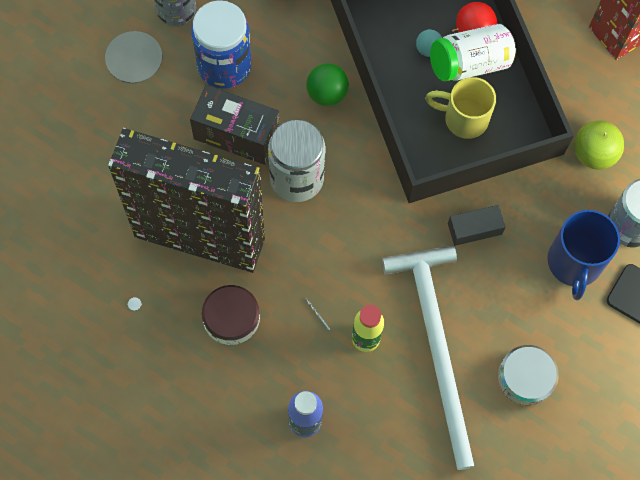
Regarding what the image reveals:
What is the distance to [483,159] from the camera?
1.93 m

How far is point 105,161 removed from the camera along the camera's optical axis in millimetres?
2000

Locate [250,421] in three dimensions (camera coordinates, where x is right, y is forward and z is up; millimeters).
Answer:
(-101, 1872, -265)

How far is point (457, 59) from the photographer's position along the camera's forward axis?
6.310 ft

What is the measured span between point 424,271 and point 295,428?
0.31 m

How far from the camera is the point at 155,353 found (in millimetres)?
1903

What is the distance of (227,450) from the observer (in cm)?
185.8

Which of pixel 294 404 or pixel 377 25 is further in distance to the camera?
pixel 377 25

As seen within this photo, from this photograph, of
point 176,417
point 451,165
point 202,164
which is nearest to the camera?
point 202,164

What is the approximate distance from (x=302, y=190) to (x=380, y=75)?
25.5 centimetres

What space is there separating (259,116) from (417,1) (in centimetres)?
35.6

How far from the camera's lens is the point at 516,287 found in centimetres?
194.5

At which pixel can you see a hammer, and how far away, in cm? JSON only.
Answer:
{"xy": [437, 339], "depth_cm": 189.1}

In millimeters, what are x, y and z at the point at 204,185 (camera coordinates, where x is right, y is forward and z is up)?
(-151, 1678, 71)

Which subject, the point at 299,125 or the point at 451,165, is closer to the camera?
the point at 299,125

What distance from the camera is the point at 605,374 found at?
1.90m

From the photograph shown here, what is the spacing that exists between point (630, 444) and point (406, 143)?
568 mm

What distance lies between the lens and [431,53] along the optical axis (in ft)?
6.45

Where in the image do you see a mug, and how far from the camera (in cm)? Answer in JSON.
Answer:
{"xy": [466, 106], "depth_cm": 203.3}
